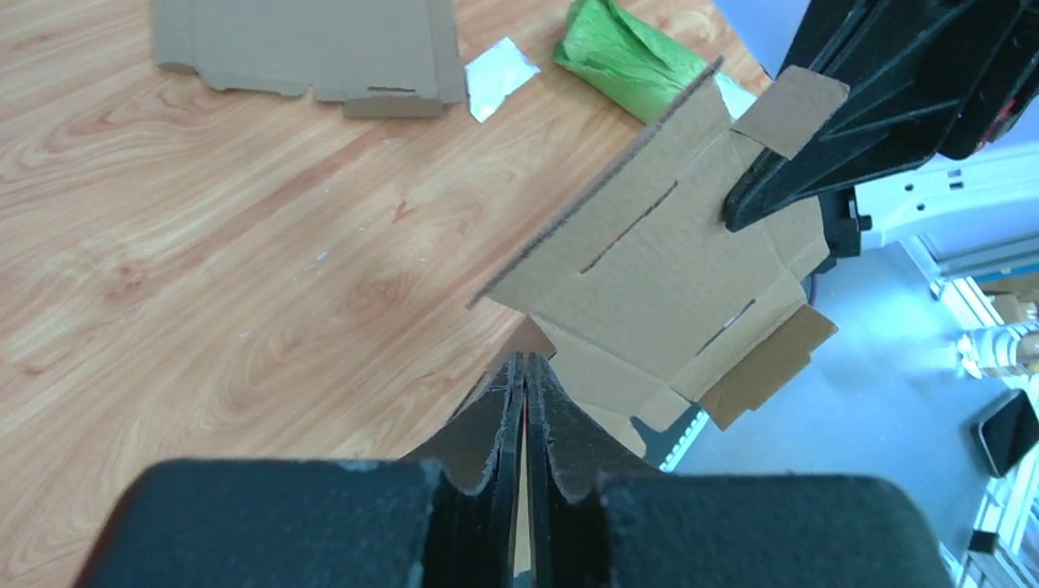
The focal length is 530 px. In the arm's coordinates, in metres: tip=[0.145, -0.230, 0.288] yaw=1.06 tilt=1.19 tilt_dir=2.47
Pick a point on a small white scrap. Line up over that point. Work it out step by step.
Small white scrap: pixel (499, 70)
Spot straight below the gripper: (384, 411)
Gap right in the picture ≈ 0.080 m
Gap up in the picture ≈ 0.323 m
Picture right, in the arm's axes = (cos(yaw), sin(yaw)) = (cos(1.06), sin(1.06)) = (0.489, 0.872)
Picture up, in the arm's axes = (-sin(yaw), cos(yaw)) = (-0.872, 0.489)
Move = gap right · picture right + gap up · picture up = 0.080 · (0.489, 0.872) + 0.323 · (-0.872, 0.489) = (-0.243, 0.228) m
Goal = tip + move = (0.145, -0.230) + (-0.243, 0.228) = (-0.098, -0.002) m
Distance to move = √((-0.243)² + 0.228²) = 0.333 m
Lined up before the move (within 0.02 m)? 0.333 ≥ 0.02, so no
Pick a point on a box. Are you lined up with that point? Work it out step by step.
Box: pixel (369, 52)
Spot straight below the gripper: (384, 411)
Gap right in the picture ≈ -0.040 m
Gap up in the picture ≈ 0.300 m
Picture right, in the arm's axes = (cos(yaw), sin(yaw)) = (cos(1.06), sin(1.06)) = (0.489, 0.872)
Picture up, in the arm's axes = (-sin(yaw), cos(yaw)) = (-0.872, 0.489)
Move = gap right · picture right + gap up · picture up = -0.040 · (0.489, 0.872) + 0.300 · (-0.872, 0.489) = (-0.281, 0.112) m
Goal = tip + move = (0.145, -0.230) + (-0.281, 0.112) = (-0.136, -0.118) m
Distance to move = √((-0.281)² + 0.112²) = 0.302 m
Lined up (within 0.02 m)? 0.302 ≥ 0.02, so no
